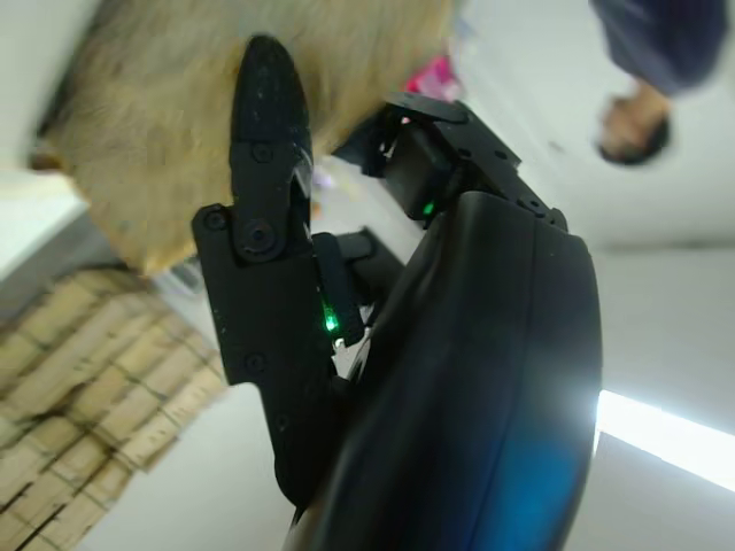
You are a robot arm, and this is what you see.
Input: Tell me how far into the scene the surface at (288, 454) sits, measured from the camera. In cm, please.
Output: About 6.9cm.
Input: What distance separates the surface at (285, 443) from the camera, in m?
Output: About 0.069m.
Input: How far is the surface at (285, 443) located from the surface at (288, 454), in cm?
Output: About 0.2cm.
